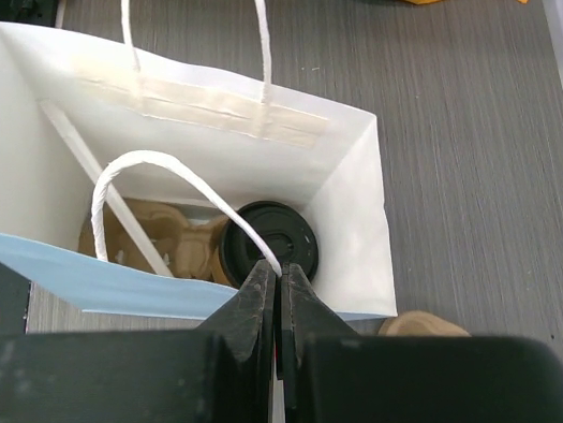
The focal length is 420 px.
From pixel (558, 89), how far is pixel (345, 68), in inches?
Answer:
roughly 12.6 inches
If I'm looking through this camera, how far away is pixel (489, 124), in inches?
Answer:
roughly 22.8 inches
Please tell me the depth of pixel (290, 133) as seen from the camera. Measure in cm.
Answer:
roughly 28.2 centimetres
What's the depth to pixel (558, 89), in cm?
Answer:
roughly 61.0 centimetres
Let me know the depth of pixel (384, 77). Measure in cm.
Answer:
roughly 58.4 centimetres
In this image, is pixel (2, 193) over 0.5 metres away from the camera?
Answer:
no
